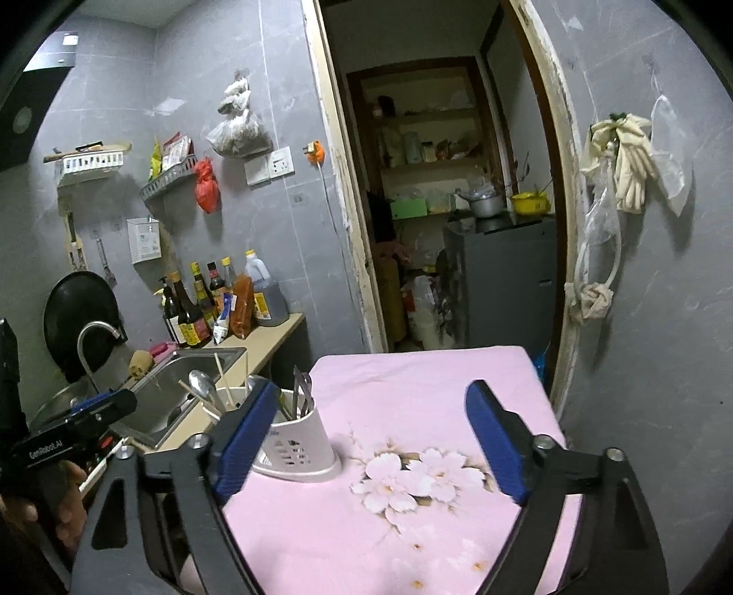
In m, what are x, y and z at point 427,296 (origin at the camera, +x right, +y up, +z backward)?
(0.379, 0.075, -1.783)

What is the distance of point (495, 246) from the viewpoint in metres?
1.09

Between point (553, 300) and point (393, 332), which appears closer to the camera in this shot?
point (553, 300)

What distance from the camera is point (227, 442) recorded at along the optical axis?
69 mm

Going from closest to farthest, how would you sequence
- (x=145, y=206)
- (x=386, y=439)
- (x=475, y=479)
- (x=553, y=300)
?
(x=475, y=479) → (x=386, y=439) → (x=145, y=206) → (x=553, y=300)

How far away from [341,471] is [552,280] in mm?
1240

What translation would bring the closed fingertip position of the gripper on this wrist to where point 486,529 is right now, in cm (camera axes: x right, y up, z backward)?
(13.2, -21.3, -9.3)

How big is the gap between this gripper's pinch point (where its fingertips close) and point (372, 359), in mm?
484

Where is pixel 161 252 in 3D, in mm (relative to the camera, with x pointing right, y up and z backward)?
(-804, 219, -863)

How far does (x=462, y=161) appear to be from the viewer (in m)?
1.79

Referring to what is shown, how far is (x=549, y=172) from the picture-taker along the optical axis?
1.02 meters

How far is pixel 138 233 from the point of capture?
702 mm

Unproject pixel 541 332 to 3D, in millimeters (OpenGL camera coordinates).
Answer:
(872, -123, -1223)

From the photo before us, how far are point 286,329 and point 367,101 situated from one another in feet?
6.02

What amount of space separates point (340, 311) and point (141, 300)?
0.75 m

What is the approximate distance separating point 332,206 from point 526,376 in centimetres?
67.9

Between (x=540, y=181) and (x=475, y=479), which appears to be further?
(x=540, y=181)

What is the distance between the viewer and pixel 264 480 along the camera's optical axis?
0.35m

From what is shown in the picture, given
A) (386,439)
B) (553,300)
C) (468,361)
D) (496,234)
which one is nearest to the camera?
(386,439)

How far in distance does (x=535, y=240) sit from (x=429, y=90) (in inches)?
57.38

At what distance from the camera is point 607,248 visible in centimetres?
59.4

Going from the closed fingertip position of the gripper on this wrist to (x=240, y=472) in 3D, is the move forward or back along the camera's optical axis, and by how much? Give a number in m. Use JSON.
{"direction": "back", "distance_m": 0.059}

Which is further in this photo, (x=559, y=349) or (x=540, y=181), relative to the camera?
(x=540, y=181)

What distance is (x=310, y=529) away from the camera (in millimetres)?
266

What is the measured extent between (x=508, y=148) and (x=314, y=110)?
143.5 cm

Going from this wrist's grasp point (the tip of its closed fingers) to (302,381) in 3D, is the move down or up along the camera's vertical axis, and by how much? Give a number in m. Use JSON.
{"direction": "down", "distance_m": 0.047}

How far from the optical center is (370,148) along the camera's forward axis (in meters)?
1.78
